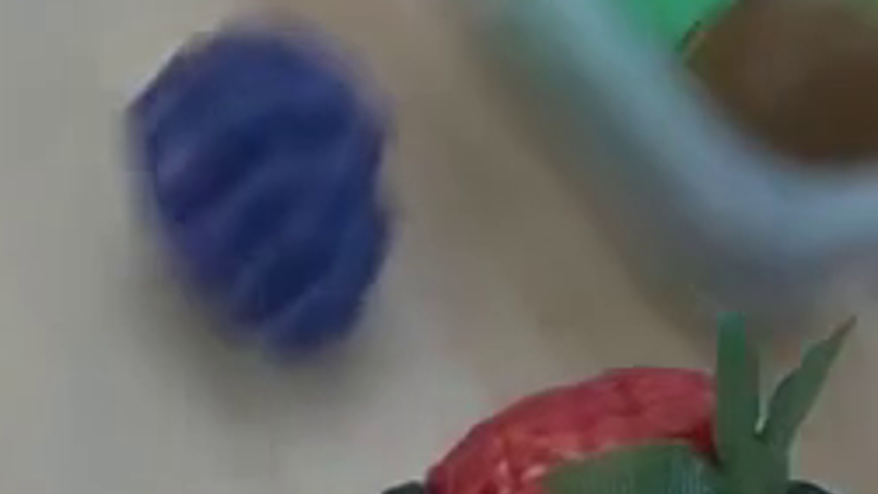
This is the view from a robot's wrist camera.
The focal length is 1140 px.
what's the real distance the strawberry seen at x=613, y=488 to the round brown toy fruit seen at x=816, y=78
(in millimetres) Roughly is fine. Leave out the unit. -> 147
Width across the purple fruit seen at x=257, y=127, please. (in millimetres) Roughly is fine. Leave out the unit. -> 45
